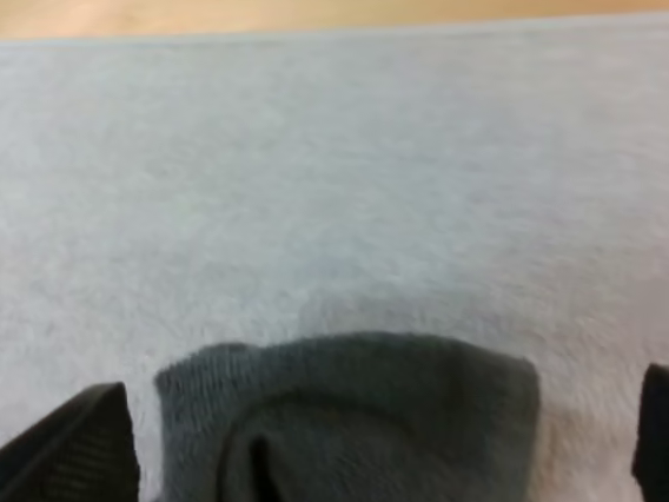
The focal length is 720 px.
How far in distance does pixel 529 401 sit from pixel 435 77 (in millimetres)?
161

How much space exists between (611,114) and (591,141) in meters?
0.014

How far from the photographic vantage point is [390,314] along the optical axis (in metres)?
0.309

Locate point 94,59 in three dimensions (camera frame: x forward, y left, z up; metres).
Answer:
(0.468, 0.153, 0.122)

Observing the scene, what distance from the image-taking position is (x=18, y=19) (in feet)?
1.725

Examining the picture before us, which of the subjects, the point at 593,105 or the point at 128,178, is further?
the point at 128,178

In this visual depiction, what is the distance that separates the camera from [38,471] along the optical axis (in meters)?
0.078

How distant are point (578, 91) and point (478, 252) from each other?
0.082 m

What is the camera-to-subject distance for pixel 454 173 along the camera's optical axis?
1.052ft

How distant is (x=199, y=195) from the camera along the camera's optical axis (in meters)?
0.385

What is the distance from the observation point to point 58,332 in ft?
1.285

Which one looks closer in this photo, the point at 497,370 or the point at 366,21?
the point at 497,370

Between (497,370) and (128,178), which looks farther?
(128,178)

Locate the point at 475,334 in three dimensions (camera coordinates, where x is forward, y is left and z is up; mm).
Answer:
(289, -57, -34)

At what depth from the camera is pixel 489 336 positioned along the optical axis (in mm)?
286

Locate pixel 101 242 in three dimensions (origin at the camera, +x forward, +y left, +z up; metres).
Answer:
(0.403, 0.129, 0.005)

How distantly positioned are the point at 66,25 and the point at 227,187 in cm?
21.0

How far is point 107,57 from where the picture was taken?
1.521 ft

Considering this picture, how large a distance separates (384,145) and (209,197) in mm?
100

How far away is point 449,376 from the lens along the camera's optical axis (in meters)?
0.257
